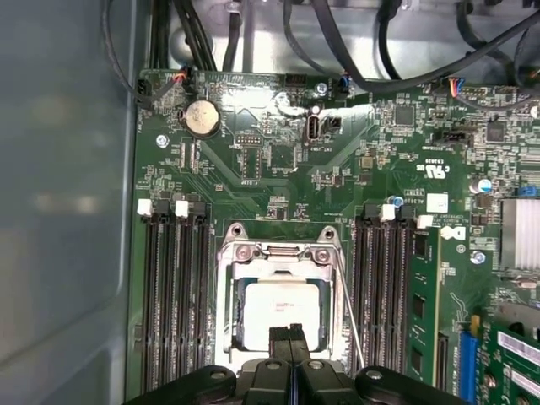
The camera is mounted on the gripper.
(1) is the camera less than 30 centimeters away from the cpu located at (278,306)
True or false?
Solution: True
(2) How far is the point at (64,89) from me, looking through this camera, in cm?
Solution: About 13.2 centimeters
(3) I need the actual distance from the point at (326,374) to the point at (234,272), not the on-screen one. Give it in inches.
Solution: About 3.9 inches
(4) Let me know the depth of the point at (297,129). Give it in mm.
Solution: About 203 millimeters
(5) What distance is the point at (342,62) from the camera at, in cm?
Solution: About 16.8 centimeters
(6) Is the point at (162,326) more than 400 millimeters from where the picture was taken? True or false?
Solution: False
